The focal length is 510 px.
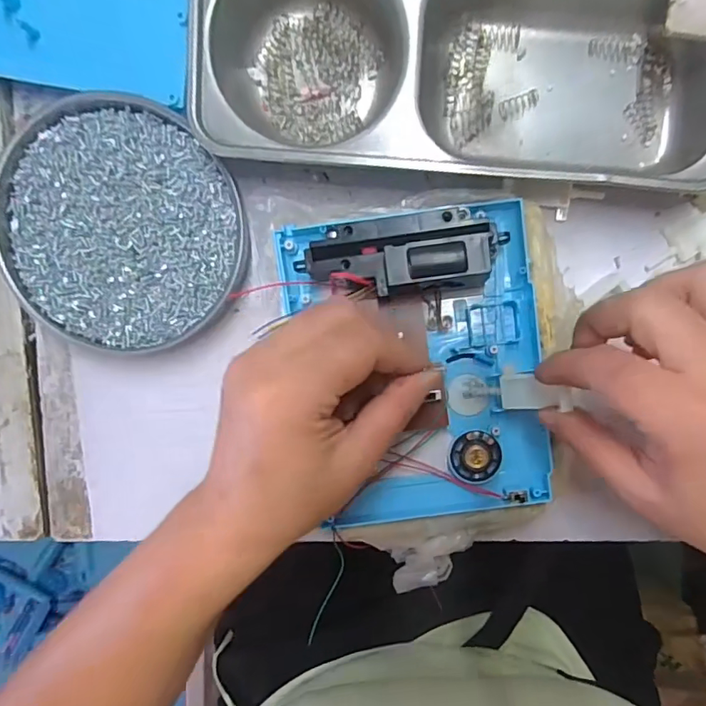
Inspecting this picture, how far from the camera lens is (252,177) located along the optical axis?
1.078 ft

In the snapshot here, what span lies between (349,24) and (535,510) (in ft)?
0.959

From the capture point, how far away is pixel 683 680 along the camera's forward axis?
0.713m

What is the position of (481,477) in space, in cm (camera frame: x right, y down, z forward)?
(7.5, 7.2, 27.0)

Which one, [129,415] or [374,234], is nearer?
[374,234]

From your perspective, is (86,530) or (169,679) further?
(86,530)

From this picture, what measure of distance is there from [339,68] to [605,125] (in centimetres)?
15.7

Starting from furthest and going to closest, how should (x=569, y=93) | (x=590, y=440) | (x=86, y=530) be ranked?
(x=86, y=530)
(x=569, y=93)
(x=590, y=440)

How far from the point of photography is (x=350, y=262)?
267 mm

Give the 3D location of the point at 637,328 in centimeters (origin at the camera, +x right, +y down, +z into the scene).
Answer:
(11.7, -0.9, 19.5)

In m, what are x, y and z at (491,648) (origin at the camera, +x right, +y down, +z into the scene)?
(0.099, 0.208, 0.316)

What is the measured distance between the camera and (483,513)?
271 mm

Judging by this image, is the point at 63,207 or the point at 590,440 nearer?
the point at 590,440

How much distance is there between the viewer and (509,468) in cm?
26.8

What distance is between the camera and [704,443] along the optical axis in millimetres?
167

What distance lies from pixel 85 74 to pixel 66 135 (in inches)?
1.34

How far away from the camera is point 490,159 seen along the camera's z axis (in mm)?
308

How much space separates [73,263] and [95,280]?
0.015 meters

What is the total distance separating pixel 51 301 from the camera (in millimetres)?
325

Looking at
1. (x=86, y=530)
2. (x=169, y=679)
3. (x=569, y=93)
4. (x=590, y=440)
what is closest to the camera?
(x=590, y=440)

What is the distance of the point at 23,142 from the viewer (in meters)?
0.329

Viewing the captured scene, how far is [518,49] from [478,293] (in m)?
0.143

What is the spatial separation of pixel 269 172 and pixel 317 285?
0.085m
